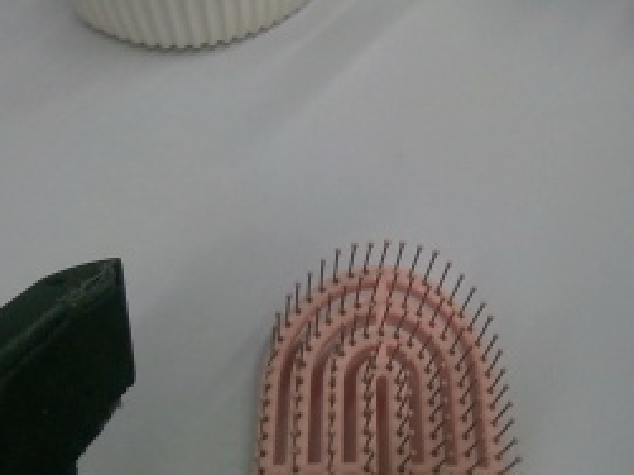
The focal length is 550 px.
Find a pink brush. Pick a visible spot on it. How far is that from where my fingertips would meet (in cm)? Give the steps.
Where the fingertips would meet: at (395, 279), depth ~ 11.4 cm
Pink brush: at (387, 461), depth ~ 14.9 cm
Ahead = object depth - fingertip depth = 14.9 - 11.4 = 3.5 cm
Right of the fingertips ~ 0.1 cm
Down from the fingertips ~ 5.2 cm
Total distance = sqrt(ahead**2 + right**2 + down**2) = sqrt(3.5**2 + 0.1**2 + 5.2**2) = 6.3 cm
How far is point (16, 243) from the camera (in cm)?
20.0
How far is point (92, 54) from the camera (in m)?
0.26
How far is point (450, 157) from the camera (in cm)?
23.2
